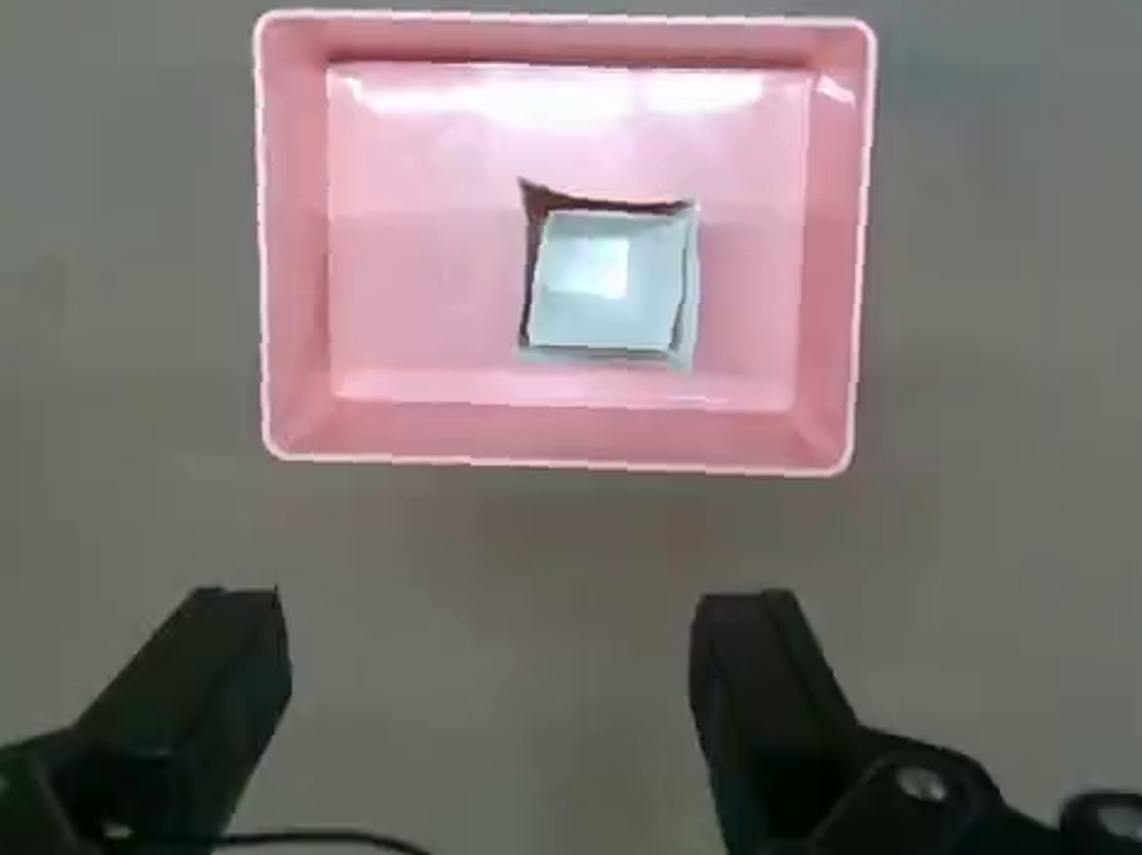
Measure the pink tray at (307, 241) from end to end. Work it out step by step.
Actual span ≈ 32.1 cm
Opposite edges: (260, 239), (863, 248)
Span in the image = sqrt((863 - 260)^2 + (248 - 239)^2) = 603 px
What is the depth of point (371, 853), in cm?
66.4
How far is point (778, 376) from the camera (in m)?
0.601
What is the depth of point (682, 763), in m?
0.643
